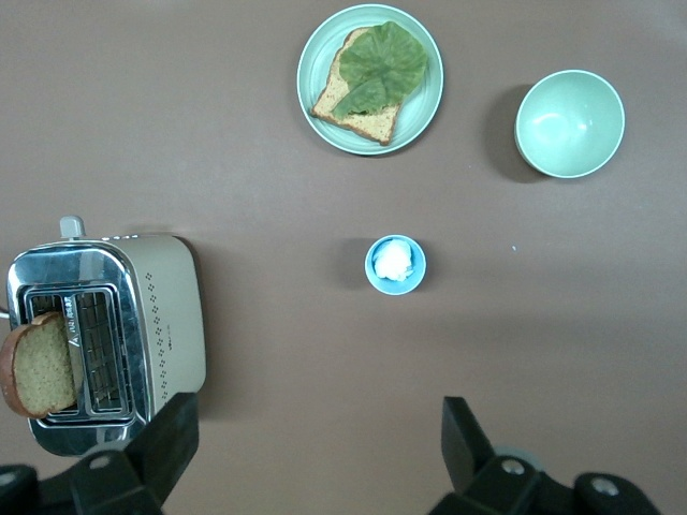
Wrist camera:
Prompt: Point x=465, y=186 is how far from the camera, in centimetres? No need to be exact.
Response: 59 centimeters.

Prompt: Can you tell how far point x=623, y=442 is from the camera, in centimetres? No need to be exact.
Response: 62 centimeters.

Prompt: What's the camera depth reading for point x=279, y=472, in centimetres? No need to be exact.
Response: 66 centimeters.

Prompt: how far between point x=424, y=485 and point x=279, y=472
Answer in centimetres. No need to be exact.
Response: 23 centimeters.

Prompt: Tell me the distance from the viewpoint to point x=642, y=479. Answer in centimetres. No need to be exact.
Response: 62 centimeters.

